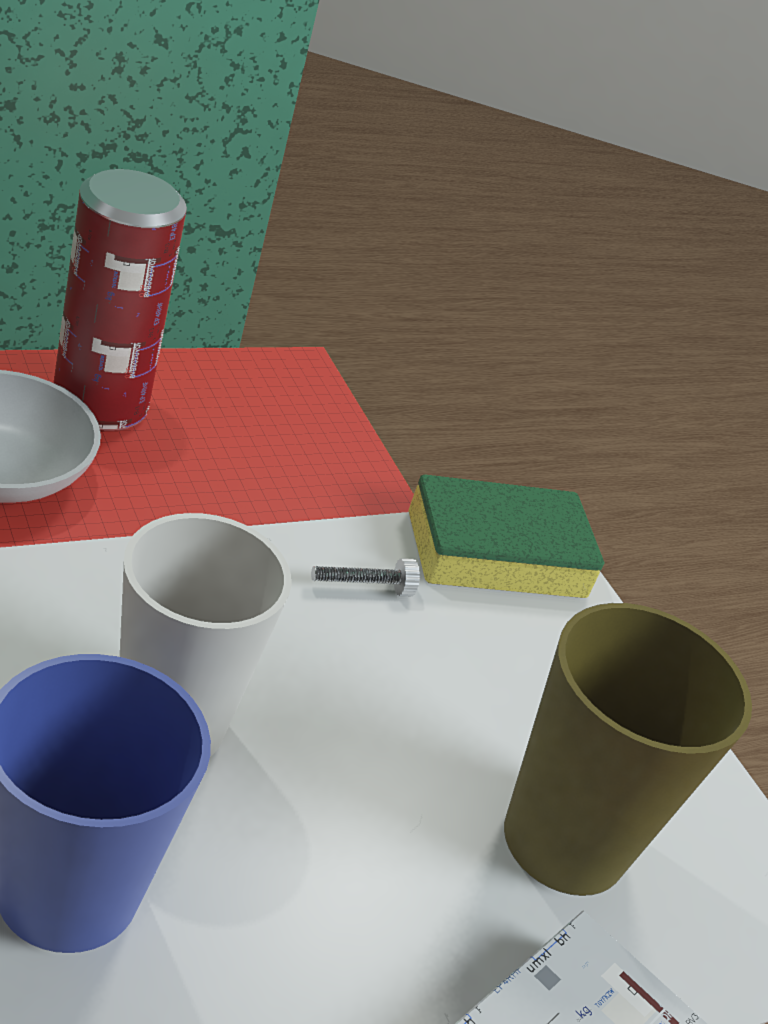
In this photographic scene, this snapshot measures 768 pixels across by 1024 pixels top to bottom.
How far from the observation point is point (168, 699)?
1.675ft

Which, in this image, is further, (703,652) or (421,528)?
(421,528)

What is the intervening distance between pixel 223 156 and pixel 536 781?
52.8 centimetres

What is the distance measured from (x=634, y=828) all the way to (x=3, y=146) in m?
0.58

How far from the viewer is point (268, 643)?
2.190 feet

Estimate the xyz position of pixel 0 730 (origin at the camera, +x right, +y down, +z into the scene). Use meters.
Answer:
(-0.134, 0.076, 0.488)

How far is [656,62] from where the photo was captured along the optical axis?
306.8 centimetres

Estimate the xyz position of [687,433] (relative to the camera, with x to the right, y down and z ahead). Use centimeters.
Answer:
(49.7, -12.8, 229.0)

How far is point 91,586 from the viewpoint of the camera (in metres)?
0.67

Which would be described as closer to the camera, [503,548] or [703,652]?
[703,652]

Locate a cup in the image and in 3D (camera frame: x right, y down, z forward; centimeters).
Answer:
(606, 769), at (8.6, 9.9, 53.9)

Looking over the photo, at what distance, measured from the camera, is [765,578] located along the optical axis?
6.667 feet

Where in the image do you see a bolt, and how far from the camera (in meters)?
(397,576), 0.711 meters

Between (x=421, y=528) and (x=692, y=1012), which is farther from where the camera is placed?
(x=421, y=528)

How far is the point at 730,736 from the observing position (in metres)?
0.54

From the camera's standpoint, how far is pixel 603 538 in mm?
2005

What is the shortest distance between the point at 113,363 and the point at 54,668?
26.4 centimetres

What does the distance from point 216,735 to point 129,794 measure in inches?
2.45

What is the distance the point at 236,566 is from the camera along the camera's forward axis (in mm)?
589
